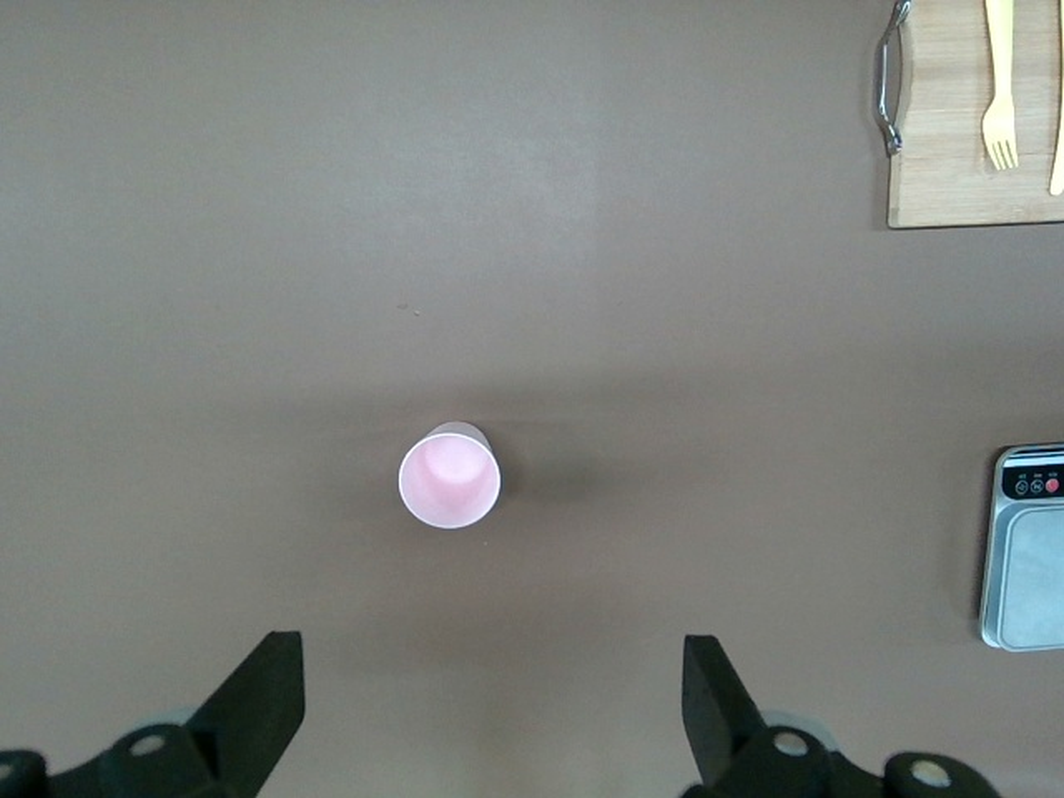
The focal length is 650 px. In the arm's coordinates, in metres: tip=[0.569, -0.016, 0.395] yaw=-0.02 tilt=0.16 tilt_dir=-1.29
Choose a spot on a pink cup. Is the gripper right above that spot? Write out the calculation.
Pink cup: pixel (449, 479)
Spot straight below the gripper: (503, 368)
Error right in the picture: about -0.050 m
Error up in the picture: about -0.095 m
Picture right, in the arm's axes = (cos(yaw), sin(yaw)) = (cos(-0.02), sin(-0.02)) = (1.000, -0.020)
Picture up, in the arm's axes = (-sin(yaw), cos(yaw)) = (0.020, 1.000)
Move = error right * picture right + error up * picture up = -0.050 * (1.000, -0.020) + (-0.095) * (0.020, 1.000) = (-0.052, -0.094) m
Goal = tip + move = (0.569, -0.016) + (-0.052, -0.094) = (0.517, -0.110) m
Distance to move = sqrt((-0.052)^2 + (-0.094)^2) = 0.107 m
Lined up (within 0.02 m)? 0.107 >= 0.02, so no
